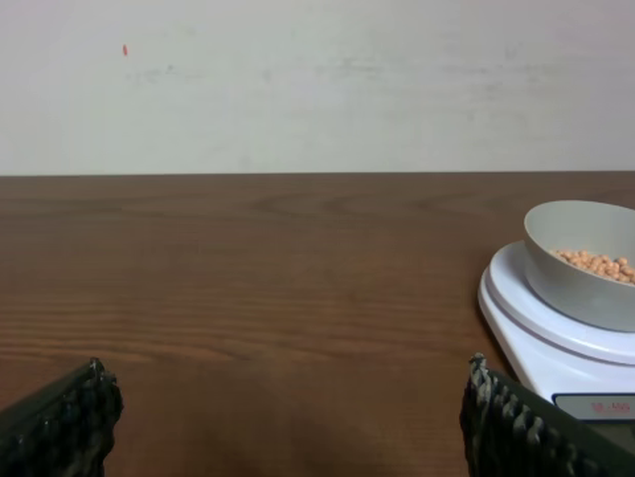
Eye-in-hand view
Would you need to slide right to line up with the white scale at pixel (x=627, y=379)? Yes
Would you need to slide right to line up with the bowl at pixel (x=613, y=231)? Yes
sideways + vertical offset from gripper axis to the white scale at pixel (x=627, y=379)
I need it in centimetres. Shift 21.2 cm to the right and 12.8 cm down.
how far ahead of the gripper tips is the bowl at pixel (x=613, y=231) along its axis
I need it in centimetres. The bowl at pixel (x=613, y=231) is 24.0 cm ahead.
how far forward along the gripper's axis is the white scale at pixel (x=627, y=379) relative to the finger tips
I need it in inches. Around 5.3 in to go.
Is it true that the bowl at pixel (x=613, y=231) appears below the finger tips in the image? No.
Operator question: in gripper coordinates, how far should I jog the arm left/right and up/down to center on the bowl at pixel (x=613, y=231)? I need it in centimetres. Aligning the claw with the bowl at pixel (x=613, y=231) in the end effector's frame takes 25.6 cm to the right and 7.3 cm down.
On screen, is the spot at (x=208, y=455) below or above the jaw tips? In the photo, the spot at (x=208, y=455) is below the jaw tips.
